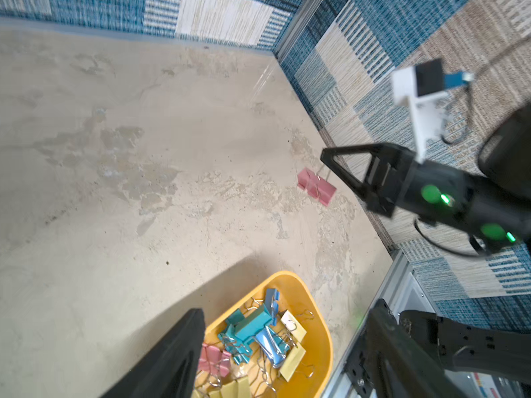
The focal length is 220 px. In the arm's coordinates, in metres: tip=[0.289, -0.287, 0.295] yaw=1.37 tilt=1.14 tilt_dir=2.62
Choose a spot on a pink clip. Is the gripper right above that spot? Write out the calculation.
Pink clip: pixel (215, 358)
Going straight down, the gripper lands at: (166, 337)
Error right in the image: about 0.065 m
Error up in the image: about -0.023 m
Image right, in the arm's axes = (cos(yaw), sin(yaw)) = (cos(1.37), sin(1.37)) = (0.199, 0.980)
Image up, in the arm's axes = (-sin(yaw), cos(yaw)) = (-0.980, 0.199)
Move = error right * image right + error up * image up = 0.065 * (0.199, 0.980) + (-0.023) * (-0.980, 0.199) = (0.035, 0.059) m
New position = tip + move = (0.289, -0.287) + (0.035, 0.059) = (0.324, -0.228) m
Distance to move = sqrt(0.035^2 + 0.059^2) = 0.069 m
Lined up (within 0.02 m)? 0.069 >= 0.02, so no
